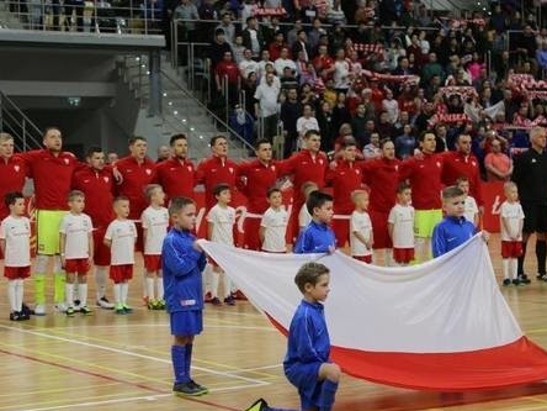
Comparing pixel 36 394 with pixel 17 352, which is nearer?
pixel 36 394

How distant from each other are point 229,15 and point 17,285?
15.9 meters

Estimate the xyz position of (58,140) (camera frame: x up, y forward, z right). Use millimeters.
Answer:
(838, 17113, -2758)

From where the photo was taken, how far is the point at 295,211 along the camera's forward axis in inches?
745

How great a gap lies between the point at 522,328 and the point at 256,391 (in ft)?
15.7

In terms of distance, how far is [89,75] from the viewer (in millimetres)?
31772

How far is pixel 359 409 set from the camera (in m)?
10.6

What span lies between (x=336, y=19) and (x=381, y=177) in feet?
48.5

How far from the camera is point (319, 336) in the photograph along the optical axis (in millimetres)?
9745

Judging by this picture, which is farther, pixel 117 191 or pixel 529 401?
pixel 117 191

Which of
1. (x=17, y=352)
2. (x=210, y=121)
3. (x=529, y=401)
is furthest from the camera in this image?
(x=210, y=121)

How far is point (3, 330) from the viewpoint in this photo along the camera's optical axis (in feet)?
52.3

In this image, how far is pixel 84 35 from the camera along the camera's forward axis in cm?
2928

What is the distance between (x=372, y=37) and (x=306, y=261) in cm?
2345

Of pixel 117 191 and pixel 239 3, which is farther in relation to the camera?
pixel 239 3

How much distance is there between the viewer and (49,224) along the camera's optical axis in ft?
56.6

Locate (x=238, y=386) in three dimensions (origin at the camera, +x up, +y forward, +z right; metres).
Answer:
(-1.60, 11.78, -0.31)

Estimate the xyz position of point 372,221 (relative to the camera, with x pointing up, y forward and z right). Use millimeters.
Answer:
(-239, 19898, 1473)

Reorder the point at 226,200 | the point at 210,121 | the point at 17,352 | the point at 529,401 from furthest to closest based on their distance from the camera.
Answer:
the point at 210,121, the point at 226,200, the point at 17,352, the point at 529,401

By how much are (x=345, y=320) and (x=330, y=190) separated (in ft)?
29.4

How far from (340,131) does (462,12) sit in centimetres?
1302

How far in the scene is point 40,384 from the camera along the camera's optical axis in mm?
12065

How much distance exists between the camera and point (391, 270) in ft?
37.3
